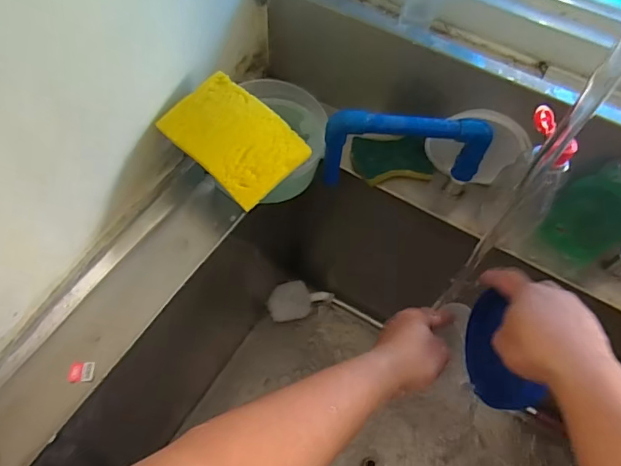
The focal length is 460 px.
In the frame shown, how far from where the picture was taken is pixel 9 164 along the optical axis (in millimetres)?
371

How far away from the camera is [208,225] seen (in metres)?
0.55

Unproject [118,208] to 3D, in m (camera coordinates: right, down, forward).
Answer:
(-0.215, -0.028, 0.510)

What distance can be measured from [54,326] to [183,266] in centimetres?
14.1

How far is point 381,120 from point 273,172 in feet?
0.42

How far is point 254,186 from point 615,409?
348 millimetres

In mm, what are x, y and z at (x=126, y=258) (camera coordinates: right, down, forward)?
(-206, 29, 509)

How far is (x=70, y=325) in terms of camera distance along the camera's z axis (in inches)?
18.45

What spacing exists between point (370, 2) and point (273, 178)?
11.59 inches

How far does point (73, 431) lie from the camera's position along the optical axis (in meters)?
0.44

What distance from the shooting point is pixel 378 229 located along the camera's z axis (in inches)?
33.07

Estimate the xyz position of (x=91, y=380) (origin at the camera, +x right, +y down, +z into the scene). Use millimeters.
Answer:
(-211, 142, 439)

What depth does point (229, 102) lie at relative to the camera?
495mm

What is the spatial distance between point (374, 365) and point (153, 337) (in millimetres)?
245

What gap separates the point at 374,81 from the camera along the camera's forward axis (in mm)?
619

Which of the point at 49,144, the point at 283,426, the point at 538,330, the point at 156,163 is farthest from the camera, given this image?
the point at 156,163

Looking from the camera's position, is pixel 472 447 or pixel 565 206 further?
pixel 472 447

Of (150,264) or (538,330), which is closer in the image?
(538,330)

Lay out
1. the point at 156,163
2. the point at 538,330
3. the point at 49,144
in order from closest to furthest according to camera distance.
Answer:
the point at 538,330 → the point at 49,144 → the point at 156,163

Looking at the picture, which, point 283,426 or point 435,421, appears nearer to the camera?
point 283,426

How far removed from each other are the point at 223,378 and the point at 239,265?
0.20m

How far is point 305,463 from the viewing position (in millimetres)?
318

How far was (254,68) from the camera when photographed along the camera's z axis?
66.6 cm
